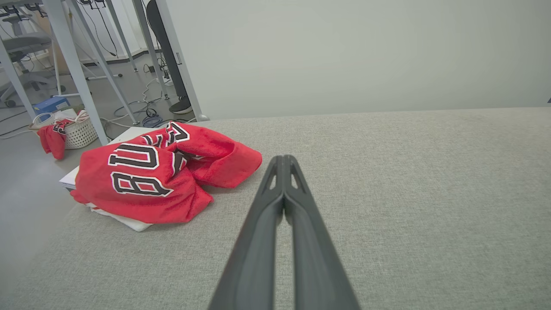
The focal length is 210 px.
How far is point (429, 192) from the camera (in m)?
0.257
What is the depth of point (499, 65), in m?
0.549
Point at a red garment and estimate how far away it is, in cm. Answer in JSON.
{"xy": [138, 175], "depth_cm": 22.2}
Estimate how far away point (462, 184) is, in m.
0.262
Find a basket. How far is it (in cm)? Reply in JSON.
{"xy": [81, 134], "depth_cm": 107.8}
